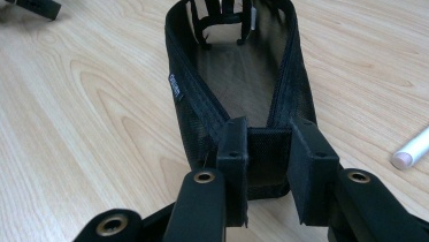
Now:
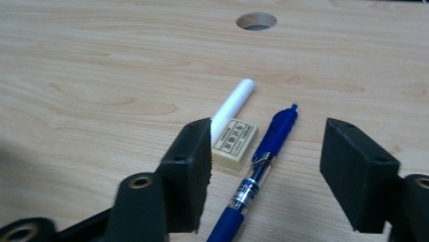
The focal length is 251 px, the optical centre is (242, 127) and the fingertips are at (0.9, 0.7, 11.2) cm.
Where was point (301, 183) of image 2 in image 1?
out of view
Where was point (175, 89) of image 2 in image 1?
[408, 69]
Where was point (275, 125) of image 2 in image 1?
out of view
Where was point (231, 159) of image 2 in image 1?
out of view
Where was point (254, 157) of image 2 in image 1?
out of view
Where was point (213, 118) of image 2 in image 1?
out of view
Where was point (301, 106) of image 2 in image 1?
out of view
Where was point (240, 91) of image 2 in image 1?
out of view
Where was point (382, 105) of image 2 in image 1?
out of view
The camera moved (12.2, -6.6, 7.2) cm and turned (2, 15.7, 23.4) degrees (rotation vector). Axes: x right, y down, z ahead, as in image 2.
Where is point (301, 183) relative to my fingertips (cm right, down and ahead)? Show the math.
In image 1: out of view, so can't triangulate
Depth by eye: about 15.4 cm
Right of the camera = (x - centre x) * depth / focal length = (301 - 242) * 15.4 / 251 = 3.6 cm
Down from the camera = (y - centre y) * depth / focal length = (183 - 127) * 15.4 / 251 = 3.4 cm
From the fingertips = (right, down, depth) - fingertips = (3.6, 3.4, 15.4) - (0.9, 0.7, 11.2) = (2.7, 2.7, 4.2) cm
Between the fingers? no
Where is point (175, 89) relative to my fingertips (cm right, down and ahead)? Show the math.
In image 1: (408, 69)
Lens distortion: small
With the camera's turn undone = (408, 69) rotated by (-2, -15.7, -23.4) degrees = (294, 43)
Parallax in x = 294 - 175 = 119 px
Pixels from centre = 294 - 242 = 52 px
Depth = (focal length * move right - pixels from centre * move ahead) / parallax = (251 * 12.2 - 52 * 7.2) / 119 = (3062.2 - 374.4) / 119 = 2687.8 / 119 = 22.6 cm
Right of the camera = (x - centre x) * depth / focal length = (175 - 242) * 22.6 / 251 = -6.0 cm
Down from the camera = (y - centre y) * depth / focal length = (89 - 127) * 22.6 / 251 = -3.4 cm
From the fingertips = (right, down, depth) - fingertips = (-6.0, -3.4, 22.6) - (0.9, 0.7, 11.2) = (-6.9, -4.1, 11.4) cm
Between the fingers? no
